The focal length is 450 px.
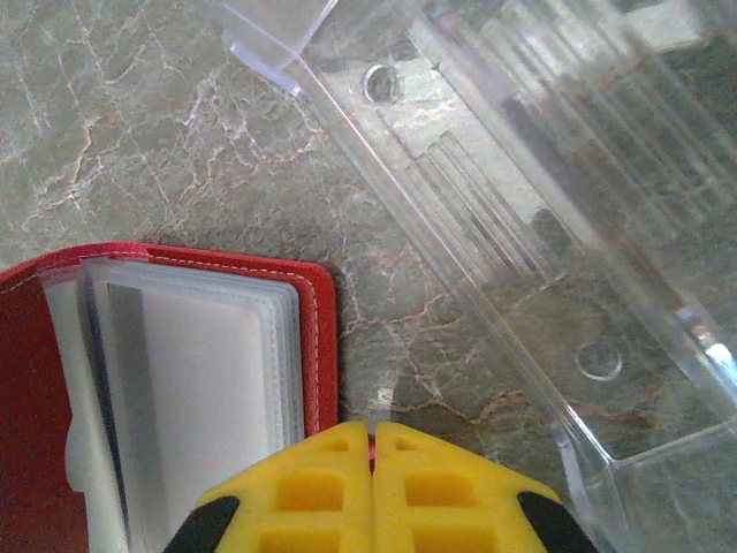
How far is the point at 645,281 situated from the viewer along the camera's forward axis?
2.79 inches

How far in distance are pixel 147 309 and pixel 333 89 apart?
0.07 meters

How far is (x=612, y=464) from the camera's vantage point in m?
0.08

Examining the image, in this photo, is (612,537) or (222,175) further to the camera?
(222,175)

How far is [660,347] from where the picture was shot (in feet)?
0.24

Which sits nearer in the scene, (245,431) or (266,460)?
(266,460)

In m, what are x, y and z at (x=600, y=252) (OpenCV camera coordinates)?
(0.037, -0.003, 0.073)

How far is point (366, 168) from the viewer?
0.292 ft

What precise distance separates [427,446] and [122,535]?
107mm

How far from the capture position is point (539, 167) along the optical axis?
75 mm

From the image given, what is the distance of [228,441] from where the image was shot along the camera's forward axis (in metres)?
0.11

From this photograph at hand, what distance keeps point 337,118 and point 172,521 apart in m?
0.12

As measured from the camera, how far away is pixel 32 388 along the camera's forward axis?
10.2 centimetres

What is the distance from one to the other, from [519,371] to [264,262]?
5.8cm

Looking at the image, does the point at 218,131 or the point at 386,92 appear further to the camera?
the point at 218,131

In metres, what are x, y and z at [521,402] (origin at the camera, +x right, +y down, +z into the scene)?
(0.028, 0.025, 0.085)

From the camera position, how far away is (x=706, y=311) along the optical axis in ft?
0.22
